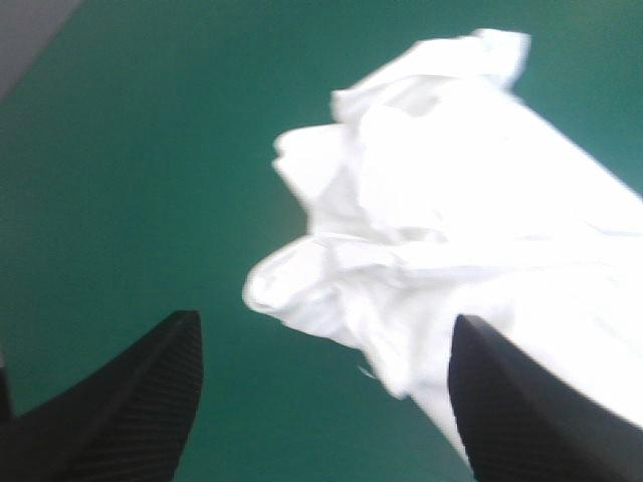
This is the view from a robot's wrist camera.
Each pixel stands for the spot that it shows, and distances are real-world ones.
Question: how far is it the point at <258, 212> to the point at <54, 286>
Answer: 228 millimetres

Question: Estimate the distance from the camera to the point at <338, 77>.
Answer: 335 millimetres

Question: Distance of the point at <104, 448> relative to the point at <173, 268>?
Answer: 313 millimetres

